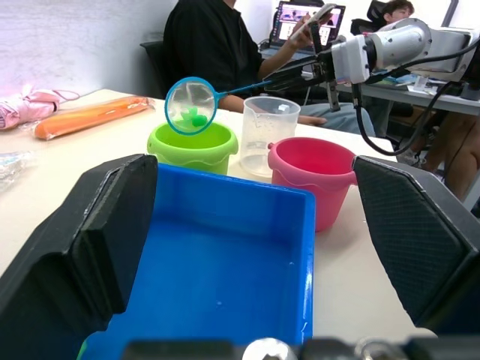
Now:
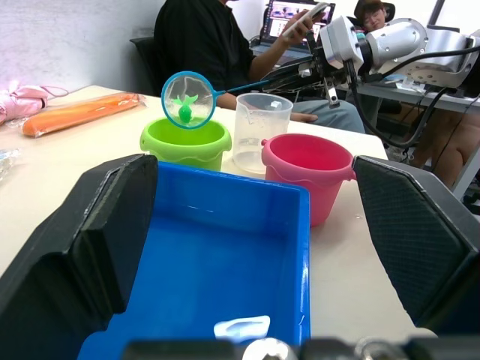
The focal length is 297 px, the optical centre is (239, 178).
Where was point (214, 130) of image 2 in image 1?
[220, 133]
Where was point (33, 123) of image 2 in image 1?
[45, 126]
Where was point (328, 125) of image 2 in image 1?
[337, 128]
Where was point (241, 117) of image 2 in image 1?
[248, 120]
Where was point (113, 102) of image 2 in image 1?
[123, 105]
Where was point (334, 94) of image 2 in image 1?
moved
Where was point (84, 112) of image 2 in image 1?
[94, 115]
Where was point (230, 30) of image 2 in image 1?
[239, 34]
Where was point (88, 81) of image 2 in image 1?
[98, 85]
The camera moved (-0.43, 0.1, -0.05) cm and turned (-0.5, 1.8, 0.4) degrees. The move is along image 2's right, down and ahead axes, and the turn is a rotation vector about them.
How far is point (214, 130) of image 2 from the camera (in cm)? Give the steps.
Same point in image 1: (220, 133)
Lens distortion: small
With the camera's turn undone = (220, 133) rotated by (0.5, -1.8, -0.4) degrees = (210, 130)
Disparity in x = 210 − 214 = -4 px, too small to triangulate
Estimated depth ≈ 41.6 cm
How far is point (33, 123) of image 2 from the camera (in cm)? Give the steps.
Same point in image 1: (45, 126)
Lens distortion: small
With the camera's turn undone = (45, 126) rotated by (0.5, -1.8, -0.4) degrees = (31, 124)
Disparity in x = 31 − 33 = -2 px, too small to triangulate
Estimated depth ≈ 53.3 cm
